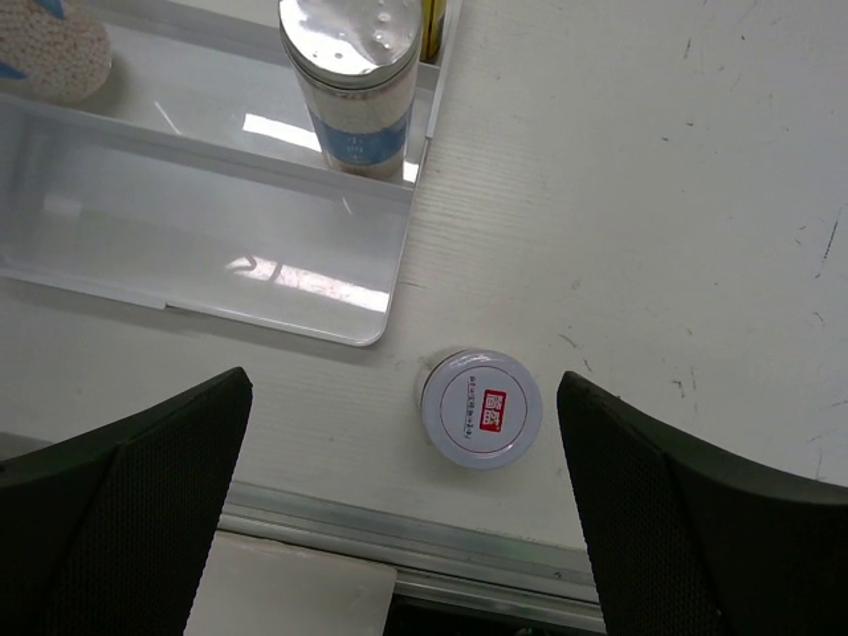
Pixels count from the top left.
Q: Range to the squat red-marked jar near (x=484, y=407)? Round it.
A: It's roughly 0.26 m from the lens.
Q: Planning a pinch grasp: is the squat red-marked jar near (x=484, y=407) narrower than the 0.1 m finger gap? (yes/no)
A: yes
